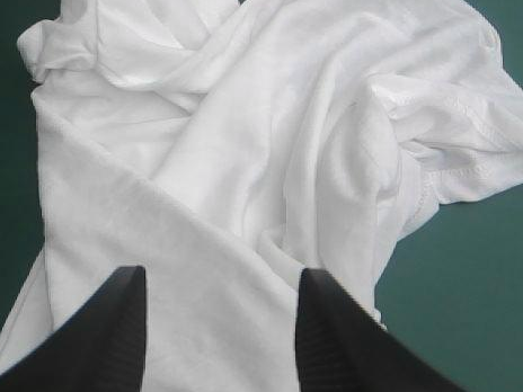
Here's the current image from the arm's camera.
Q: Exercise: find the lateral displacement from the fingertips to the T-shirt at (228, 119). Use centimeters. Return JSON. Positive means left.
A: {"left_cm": -0.5}
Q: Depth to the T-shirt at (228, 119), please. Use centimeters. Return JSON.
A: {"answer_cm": 31.9}
